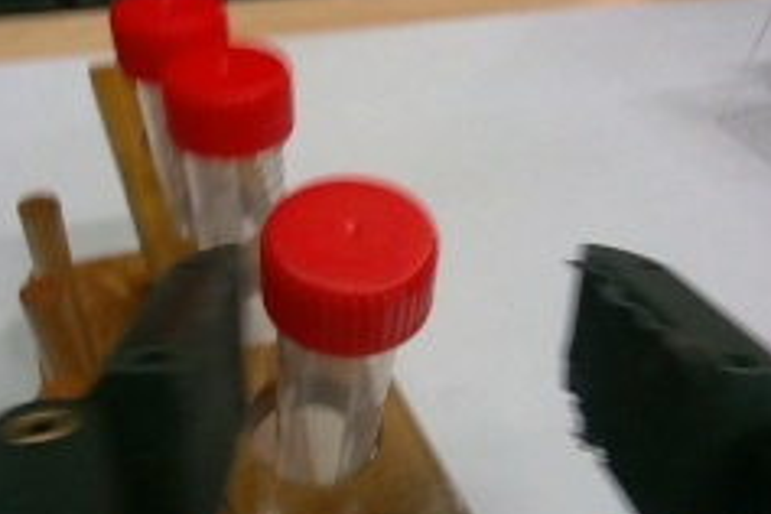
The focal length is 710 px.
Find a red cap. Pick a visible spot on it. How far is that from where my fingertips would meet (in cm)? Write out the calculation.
Where the fingertips would meet: pixel (405, 324), depth ≈ 11.4 cm
Red cap: pixel (346, 248), depth ≈ 7.8 cm
Ahead = object depth − fingertip depth = 7.8 − 11.4 = -3.6 cm
Right of the fingertips ≈ -0.9 cm
Down from the fingertips ≈ -1.1 cm
Straight-line distance = √(ahead² + right² + down²) = √((-3.6)² + (-0.9)² + (-1.1)²) = 3.9 cm
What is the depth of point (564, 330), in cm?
26.0
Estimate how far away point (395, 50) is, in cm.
41.0
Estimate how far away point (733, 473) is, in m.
0.07
